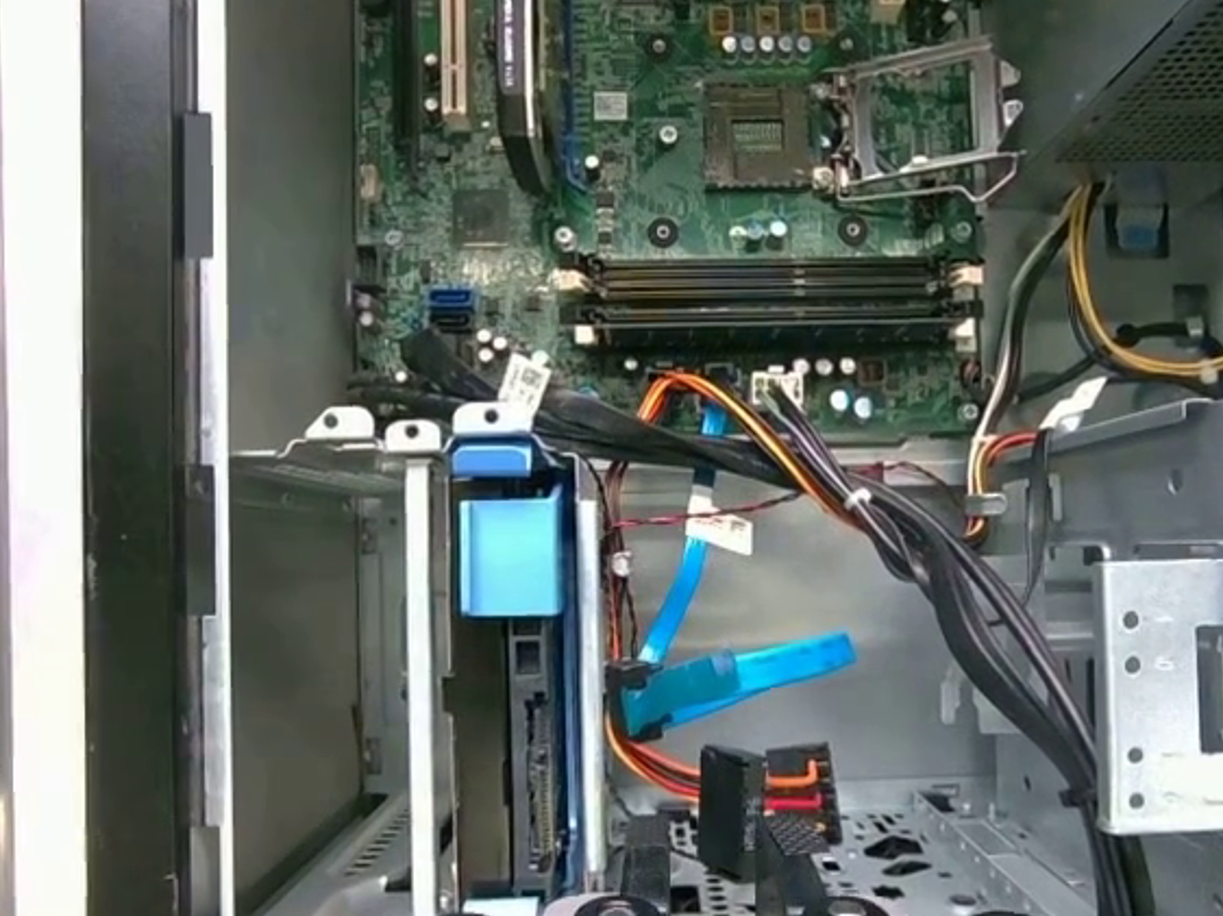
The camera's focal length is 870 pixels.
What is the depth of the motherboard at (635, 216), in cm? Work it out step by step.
Physical size ≈ 24.3 cm
Edges: (357, 216), (978, 216)
Size in the image = 978 - 357 = 621 px
Depth = focal length × physical size / size in the image = 870 × 24.3 / 621 = 34.0 cm
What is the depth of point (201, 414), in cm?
18.2
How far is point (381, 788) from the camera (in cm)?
34.4
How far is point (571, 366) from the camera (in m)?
0.34
